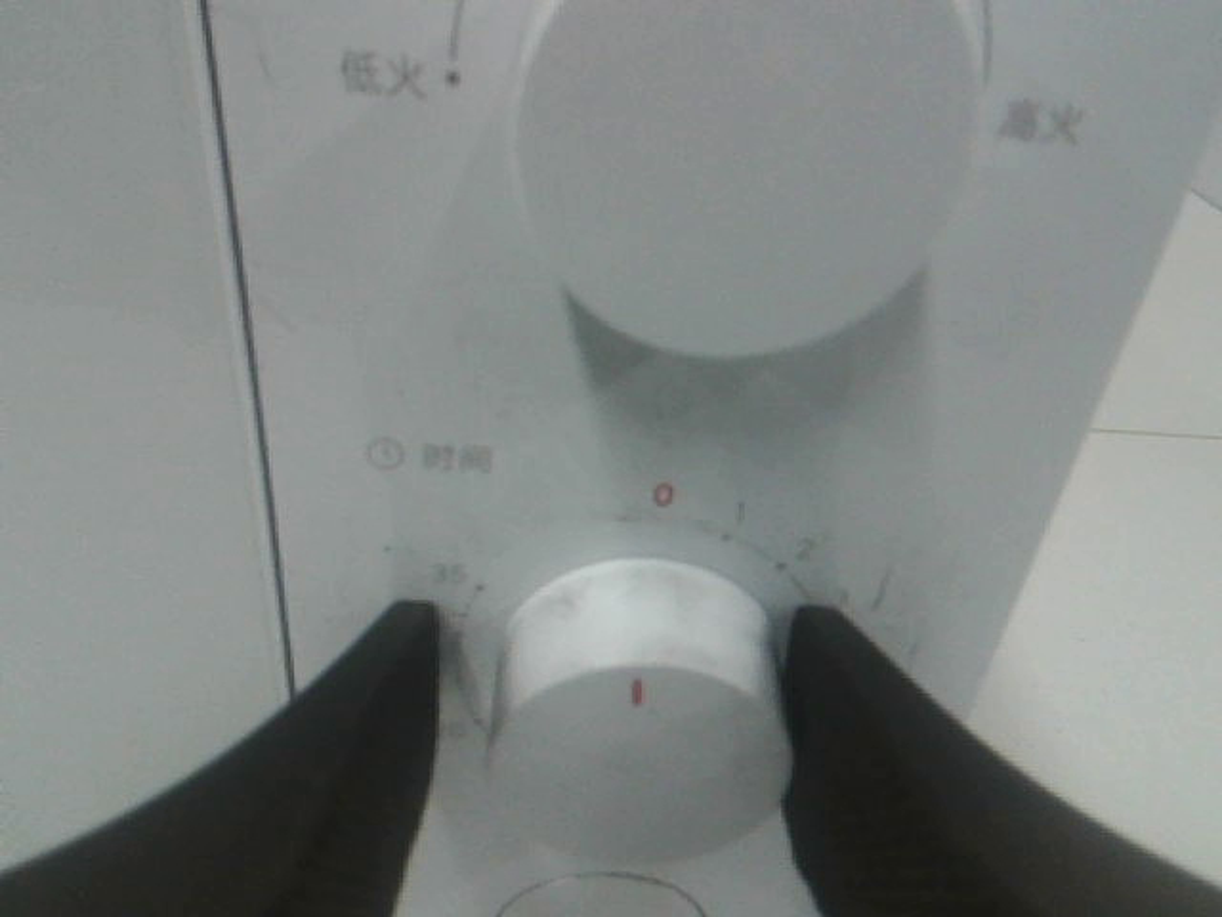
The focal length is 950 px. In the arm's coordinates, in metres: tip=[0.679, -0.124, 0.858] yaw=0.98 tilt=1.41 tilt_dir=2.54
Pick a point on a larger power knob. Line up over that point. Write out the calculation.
Larger power knob: pixel (745, 155)
Going straight down, the gripper lands at: (613, 670)
Offset right in the image ~ 0.004 m
Offset up in the image ~ -0.013 m (as if seen from straight overhead; perspective puts the point's pixel above the landing spot)
Image right, in the arm's axes = (cos(yaw), sin(yaw)) = (cos(0.98), sin(0.98)) = (0.557, 0.830)
Image up, in the arm's axes = (-sin(yaw), cos(yaw)) = (-0.830, 0.557)
Move = offset right * image right + offset up * image up = 0.004 * (0.557, 0.830) + (-0.013) * (-0.830, 0.557) = (0.013, -0.004) m
New position = tip + move = (0.679, -0.124) + (0.013, -0.004) = (0.692, -0.128) m
Distance to move = sqrt(0.013**2 + (-0.004)**2) = 0.014 m
Lined up before moving (within 0.02 m)? 0.014 < 0.02, so yes
